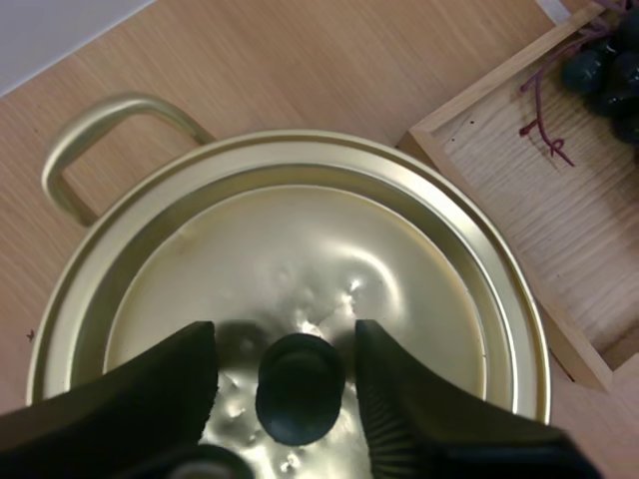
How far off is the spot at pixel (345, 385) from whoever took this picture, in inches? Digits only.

4.8

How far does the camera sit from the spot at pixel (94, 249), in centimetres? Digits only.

13.0

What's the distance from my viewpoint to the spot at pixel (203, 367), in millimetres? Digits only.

111

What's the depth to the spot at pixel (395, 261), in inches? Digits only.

5.4

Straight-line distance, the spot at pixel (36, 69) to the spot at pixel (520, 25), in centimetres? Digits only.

27.6

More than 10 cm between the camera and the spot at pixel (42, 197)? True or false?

True.

